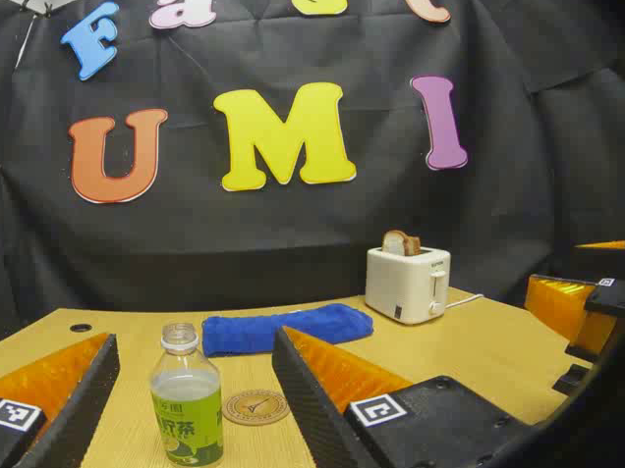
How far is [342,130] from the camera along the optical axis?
0.73 m

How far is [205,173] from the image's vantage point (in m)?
0.66

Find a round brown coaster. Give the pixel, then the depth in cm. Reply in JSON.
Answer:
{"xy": [255, 407], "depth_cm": 33.6}

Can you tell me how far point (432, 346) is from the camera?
19.60 inches

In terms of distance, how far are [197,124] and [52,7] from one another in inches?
36.74

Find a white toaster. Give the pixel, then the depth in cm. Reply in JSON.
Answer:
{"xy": [407, 284], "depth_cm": 59.2}

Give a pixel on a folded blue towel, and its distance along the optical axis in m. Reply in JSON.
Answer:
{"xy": [243, 336], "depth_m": 0.531}

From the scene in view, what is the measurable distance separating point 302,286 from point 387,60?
719mm

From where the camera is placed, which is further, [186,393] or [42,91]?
[42,91]

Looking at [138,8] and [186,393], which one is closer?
[186,393]

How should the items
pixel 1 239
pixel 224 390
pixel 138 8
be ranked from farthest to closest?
pixel 138 8
pixel 1 239
pixel 224 390

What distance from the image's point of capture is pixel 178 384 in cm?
17.9

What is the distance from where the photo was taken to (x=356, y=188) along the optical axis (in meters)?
0.75

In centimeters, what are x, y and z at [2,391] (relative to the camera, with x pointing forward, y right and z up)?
(5.3, -9.4, -7.0)

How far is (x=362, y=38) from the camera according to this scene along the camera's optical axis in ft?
2.39

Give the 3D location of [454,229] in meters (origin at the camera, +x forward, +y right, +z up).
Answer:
(0.802, 0.401, 0.004)

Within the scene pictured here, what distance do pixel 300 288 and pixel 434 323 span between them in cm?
33.5

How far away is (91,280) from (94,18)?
3.144 ft

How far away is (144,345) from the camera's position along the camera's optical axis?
474mm

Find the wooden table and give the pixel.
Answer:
(448, 357)

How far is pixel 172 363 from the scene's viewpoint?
187 millimetres

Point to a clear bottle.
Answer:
[187,401]
